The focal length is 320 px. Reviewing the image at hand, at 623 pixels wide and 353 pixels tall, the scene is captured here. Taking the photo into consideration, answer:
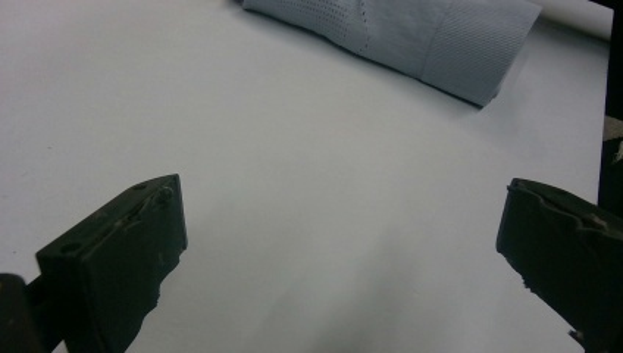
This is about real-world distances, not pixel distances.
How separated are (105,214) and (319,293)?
0.101m

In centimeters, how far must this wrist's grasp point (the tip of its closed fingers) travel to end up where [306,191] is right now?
6.8

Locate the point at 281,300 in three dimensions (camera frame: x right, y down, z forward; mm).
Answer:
(-13, 55, 141)

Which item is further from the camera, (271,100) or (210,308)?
(271,100)

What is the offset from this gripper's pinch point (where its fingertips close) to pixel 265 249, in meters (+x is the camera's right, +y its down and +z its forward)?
(-0.032, 0.028, 0.043)

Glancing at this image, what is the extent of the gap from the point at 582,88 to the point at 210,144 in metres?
0.323

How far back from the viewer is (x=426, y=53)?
0.246 metres

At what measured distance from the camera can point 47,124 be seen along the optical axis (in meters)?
0.192

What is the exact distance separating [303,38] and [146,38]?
0.431 feet

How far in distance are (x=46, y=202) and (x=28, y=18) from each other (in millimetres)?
201

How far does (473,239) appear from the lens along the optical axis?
172 mm

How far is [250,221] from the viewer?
6.50 inches

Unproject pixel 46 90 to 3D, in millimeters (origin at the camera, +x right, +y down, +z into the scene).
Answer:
(-176, -57, 210)

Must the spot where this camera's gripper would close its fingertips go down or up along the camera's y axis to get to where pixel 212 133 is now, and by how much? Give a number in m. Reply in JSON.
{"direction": "up", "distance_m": 0.035}

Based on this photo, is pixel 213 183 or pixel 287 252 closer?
pixel 287 252

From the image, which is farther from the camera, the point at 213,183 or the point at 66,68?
the point at 66,68

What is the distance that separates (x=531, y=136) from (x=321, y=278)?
195 millimetres

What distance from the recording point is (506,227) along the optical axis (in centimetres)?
8.4

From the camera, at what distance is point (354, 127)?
0.219 metres

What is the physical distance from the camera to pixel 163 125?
0.659ft

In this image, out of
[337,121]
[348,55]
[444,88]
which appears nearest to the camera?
[337,121]

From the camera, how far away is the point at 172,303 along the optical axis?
13.6cm

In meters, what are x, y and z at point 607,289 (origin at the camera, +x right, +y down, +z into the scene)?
(0.056, 0.021, 0.060)

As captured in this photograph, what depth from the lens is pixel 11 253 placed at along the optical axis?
0.465 feet

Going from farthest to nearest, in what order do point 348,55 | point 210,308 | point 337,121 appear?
point 348,55
point 337,121
point 210,308

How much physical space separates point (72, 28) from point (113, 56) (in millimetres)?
56

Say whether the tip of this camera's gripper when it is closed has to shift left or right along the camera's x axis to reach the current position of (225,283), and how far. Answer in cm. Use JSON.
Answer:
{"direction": "left", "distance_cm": 4.8}
